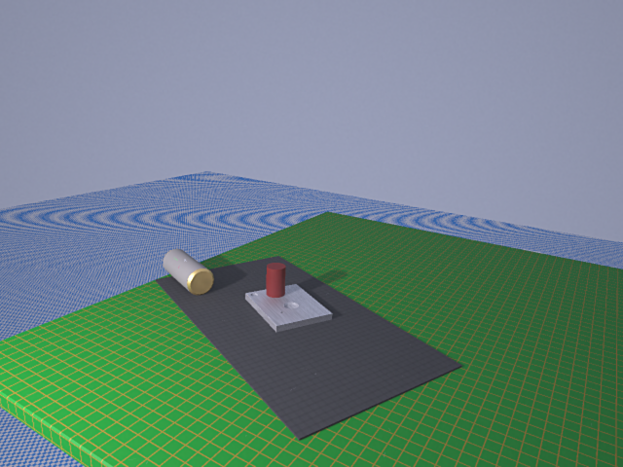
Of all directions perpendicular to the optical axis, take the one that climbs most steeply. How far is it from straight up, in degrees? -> 18
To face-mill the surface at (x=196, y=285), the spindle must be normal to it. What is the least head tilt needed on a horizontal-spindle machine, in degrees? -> 1
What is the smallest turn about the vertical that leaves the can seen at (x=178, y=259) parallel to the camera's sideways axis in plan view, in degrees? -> 54
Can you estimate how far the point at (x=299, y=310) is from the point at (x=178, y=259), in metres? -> 0.274
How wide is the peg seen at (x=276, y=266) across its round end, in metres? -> 0.035
